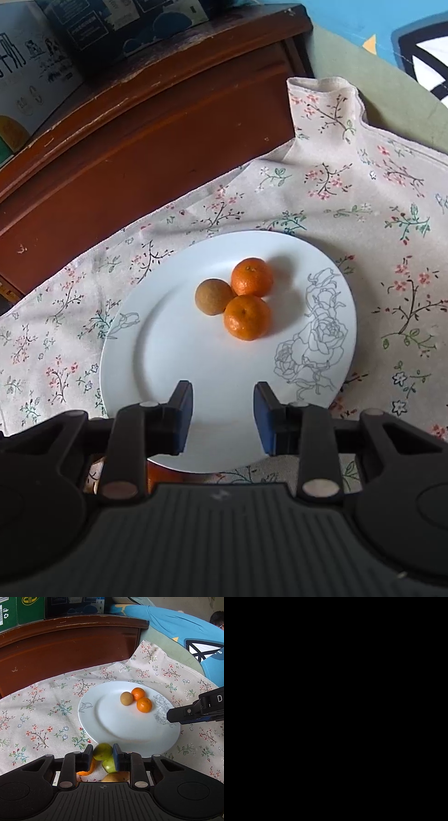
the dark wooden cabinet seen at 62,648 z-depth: 27.2 cm.
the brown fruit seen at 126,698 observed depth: 26.0 cm.
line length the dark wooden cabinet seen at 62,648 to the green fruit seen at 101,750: 25.8 cm.
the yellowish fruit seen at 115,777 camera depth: 14.8 cm.
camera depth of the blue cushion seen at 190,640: 25.4 cm.
